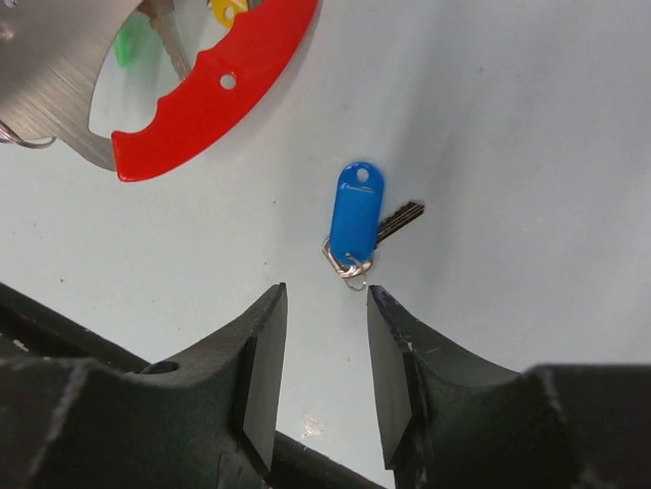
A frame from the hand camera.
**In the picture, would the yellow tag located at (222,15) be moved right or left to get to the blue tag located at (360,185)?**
Right.

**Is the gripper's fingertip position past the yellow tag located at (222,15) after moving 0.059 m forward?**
No.

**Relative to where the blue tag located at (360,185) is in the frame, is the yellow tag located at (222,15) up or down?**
Up.

